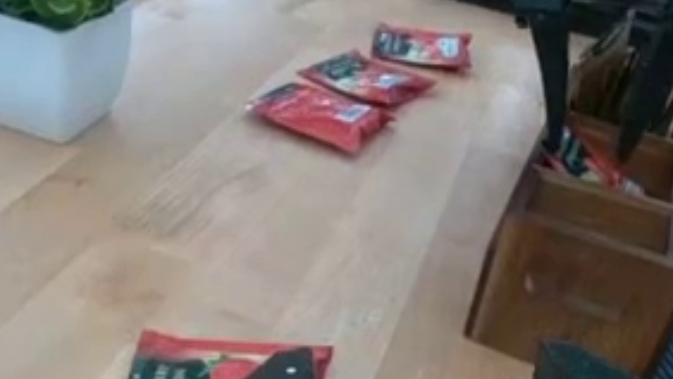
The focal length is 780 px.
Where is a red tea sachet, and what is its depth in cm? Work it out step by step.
Pixel: (418, 46)
Edges: (372, 41), (470, 52)
Apparent size = √((470 - 372)² + (52 - 41)²) = 99 px
Physical size ≈ 7.7 cm
Depth = focal length · physical size / apparent size = 780 · 7.7 / 99 = 60.7 cm
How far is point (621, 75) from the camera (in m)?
0.426
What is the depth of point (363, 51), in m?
0.586
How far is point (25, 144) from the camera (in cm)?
40.9
